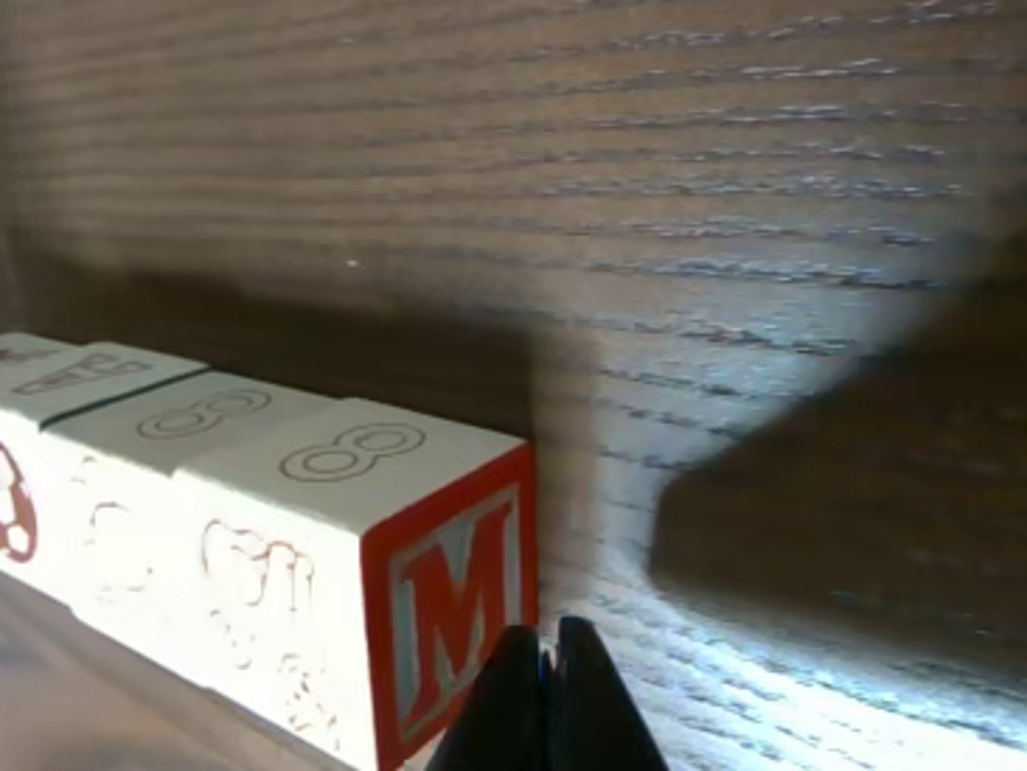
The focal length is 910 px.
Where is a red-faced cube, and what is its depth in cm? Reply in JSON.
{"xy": [360, 511], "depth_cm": 9.3}
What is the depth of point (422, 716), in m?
0.100
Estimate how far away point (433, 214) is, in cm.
11.0
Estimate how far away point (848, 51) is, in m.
0.079
